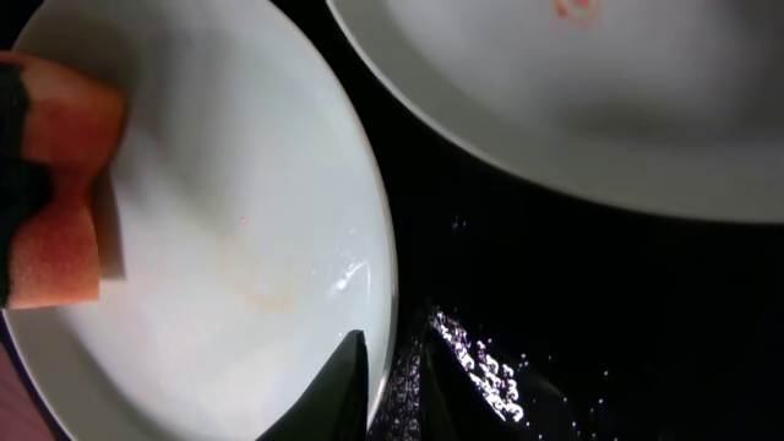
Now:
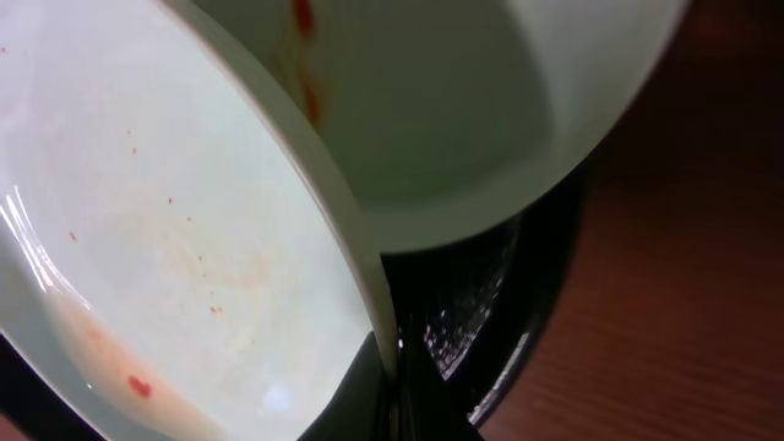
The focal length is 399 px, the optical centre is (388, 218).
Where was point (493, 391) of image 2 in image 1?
out of view
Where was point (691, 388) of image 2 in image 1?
out of view
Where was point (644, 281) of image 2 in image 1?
out of view
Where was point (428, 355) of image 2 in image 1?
on the gripper
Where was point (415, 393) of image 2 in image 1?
on the gripper
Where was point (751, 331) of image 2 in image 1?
out of view
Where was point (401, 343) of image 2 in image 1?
on the gripper
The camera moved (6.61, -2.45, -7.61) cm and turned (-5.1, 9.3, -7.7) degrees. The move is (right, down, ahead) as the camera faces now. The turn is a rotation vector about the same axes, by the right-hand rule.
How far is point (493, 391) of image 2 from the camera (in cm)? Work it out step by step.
In image 1: out of view, so can't triangulate
Estimated depth: about 16.5 cm
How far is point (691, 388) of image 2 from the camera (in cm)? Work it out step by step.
In image 1: out of view, so can't triangulate
Estimated depth: about 15.2 cm
